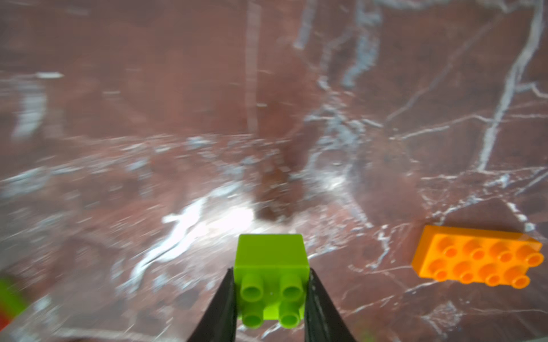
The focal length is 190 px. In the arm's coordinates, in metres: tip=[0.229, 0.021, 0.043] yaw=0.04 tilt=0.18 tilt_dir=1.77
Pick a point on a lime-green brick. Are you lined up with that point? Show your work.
Lime-green brick: pixel (269, 251)
Where the gripper would land: (270, 277)
Offset right in the image ≈ 0.000 m
Offset up in the image ≈ 0.016 m
Image right, in the arm's axes = (cos(yaw), sin(yaw)) = (cos(0.04), sin(0.04)) = (0.999, 0.040)
Image up, in the arm's axes = (-sin(yaw), cos(yaw)) = (-0.040, 0.999)
Move = offset right · image right + offset up · image up = 0.000 · (0.999, 0.040) + 0.016 · (-0.040, 0.999) = (-0.001, 0.016) m
Target = tip + move = (0.229, 0.021) + (-0.001, 0.016) = (0.228, 0.037) m
Length of the move = √((-0.001)² + 0.016²) = 0.016 m
Lined up (within 0.02 m)? 0.016 < 0.02, so yes
